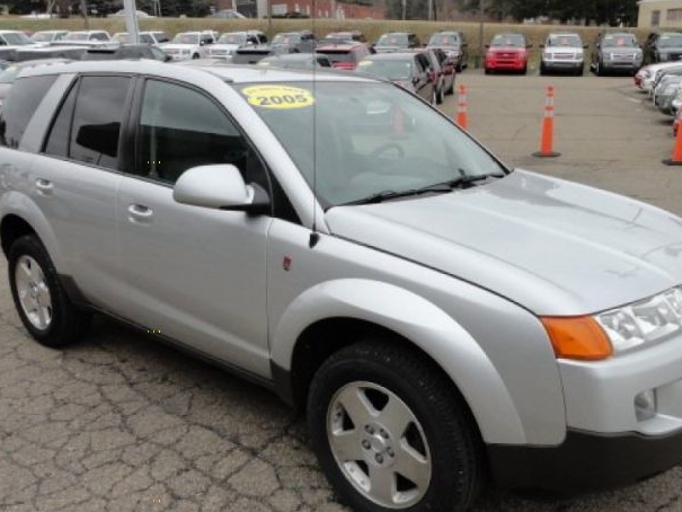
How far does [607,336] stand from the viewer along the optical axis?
207 cm

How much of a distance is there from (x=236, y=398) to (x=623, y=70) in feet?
93.3

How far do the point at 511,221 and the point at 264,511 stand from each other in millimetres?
1553

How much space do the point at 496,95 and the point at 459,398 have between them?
67.0 ft

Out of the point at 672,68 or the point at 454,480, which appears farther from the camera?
the point at 672,68

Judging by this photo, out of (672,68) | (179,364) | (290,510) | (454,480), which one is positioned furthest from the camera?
(672,68)

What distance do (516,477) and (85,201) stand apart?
269 cm

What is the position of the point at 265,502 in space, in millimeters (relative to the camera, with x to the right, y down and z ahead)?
(-315, 1031, 2794)

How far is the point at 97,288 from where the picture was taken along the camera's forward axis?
381 centimetres

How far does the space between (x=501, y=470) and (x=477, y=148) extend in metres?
2.04

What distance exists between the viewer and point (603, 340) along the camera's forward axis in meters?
2.06

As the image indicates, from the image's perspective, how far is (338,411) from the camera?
106 inches

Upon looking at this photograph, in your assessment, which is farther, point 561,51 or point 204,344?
point 561,51

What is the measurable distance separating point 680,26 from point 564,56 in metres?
27.1

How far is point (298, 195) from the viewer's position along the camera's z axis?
274 centimetres

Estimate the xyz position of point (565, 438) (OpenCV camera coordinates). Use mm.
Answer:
(716, 581, 2092)

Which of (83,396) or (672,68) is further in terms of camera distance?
(672,68)

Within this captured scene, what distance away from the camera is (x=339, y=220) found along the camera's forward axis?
2637 mm

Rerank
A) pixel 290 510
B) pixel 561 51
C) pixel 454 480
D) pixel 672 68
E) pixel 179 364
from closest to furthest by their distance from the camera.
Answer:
pixel 454 480
pixel 290 510
pixel 179 364
pixel 672 68
pixel 561 51

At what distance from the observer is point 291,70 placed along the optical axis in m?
3.75

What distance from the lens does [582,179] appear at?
30.6ft

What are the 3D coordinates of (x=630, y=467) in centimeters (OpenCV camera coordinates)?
(93, 68, 209)

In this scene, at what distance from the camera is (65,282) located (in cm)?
404
